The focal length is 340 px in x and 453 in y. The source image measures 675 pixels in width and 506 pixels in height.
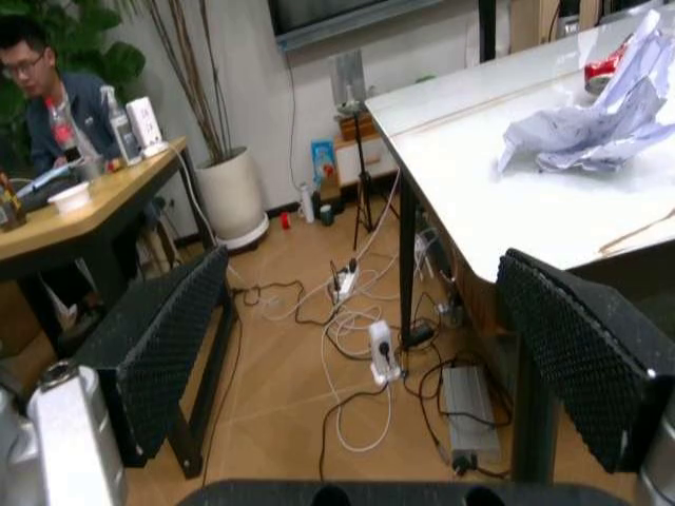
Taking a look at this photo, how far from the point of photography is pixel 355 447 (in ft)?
3.60

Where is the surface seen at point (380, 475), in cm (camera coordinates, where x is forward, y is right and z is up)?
(101.5, 12.8, -50.0)

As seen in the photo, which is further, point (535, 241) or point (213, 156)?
point (213, 156)

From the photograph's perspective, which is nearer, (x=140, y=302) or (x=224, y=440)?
(x=140, y=302)

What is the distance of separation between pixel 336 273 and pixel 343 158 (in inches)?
29.55

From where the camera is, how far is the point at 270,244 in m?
2.37

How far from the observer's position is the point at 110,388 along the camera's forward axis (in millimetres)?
82

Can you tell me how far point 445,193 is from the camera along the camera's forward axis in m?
0.36

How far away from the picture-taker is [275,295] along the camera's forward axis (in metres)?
1.87

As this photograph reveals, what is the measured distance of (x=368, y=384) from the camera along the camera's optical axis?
1.27 m

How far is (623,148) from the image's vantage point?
299mm

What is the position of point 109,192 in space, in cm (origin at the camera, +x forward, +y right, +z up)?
(100.3, -67.7, 13.4)

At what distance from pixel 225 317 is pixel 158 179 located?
63.3cm

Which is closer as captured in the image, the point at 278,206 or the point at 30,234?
the point at 30,234

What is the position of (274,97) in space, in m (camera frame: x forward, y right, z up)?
(2.456, -0.450, 0.839)

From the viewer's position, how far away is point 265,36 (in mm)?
2329

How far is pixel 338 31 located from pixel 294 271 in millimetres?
1219

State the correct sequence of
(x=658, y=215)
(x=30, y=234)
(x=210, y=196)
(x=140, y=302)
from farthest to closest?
1. (x=210, y=196)
2. (x=30, y=234)
3. (x=658, y=215)
4. (x=140, y=302)

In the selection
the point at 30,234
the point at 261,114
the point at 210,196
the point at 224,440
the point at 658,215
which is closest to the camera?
the point at 658,215

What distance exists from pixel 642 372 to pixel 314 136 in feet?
8.47

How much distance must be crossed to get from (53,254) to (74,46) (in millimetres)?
1486

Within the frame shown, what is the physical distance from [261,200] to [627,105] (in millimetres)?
2271

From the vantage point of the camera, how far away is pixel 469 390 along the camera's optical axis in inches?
43.08
